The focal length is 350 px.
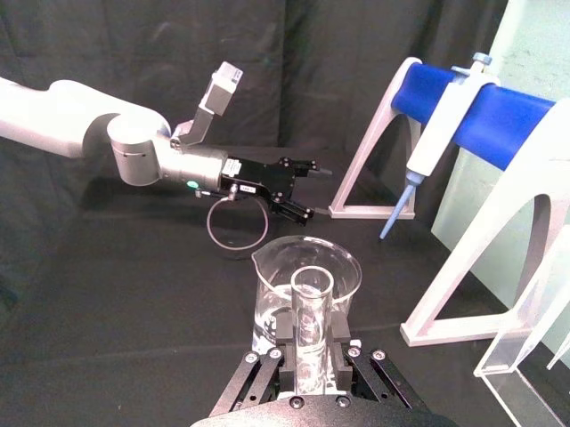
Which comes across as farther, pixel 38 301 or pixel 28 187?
pixel 28 187

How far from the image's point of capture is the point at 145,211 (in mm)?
579

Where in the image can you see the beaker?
(307, 277)

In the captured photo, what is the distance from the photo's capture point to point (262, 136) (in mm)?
897

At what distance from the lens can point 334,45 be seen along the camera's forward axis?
821 millimetres

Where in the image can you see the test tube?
(312,332)

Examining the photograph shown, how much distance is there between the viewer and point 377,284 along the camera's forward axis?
19.36 inches

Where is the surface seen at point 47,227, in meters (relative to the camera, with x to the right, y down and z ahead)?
(-0.640, 0.036, 0.940)

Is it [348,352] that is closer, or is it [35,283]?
[348,352]

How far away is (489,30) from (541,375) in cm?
76.4

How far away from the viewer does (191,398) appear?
32.1 centimetres

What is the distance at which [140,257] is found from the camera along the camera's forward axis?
478mm

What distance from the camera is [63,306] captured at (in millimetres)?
393

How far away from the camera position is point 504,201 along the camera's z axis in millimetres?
315

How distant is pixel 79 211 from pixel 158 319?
278 mm

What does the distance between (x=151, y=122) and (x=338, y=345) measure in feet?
1.365

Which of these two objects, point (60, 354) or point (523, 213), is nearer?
point (60, 354)

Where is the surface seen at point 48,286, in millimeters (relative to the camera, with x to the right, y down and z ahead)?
(-282, 86, 416)

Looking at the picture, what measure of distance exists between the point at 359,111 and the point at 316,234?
0.465m
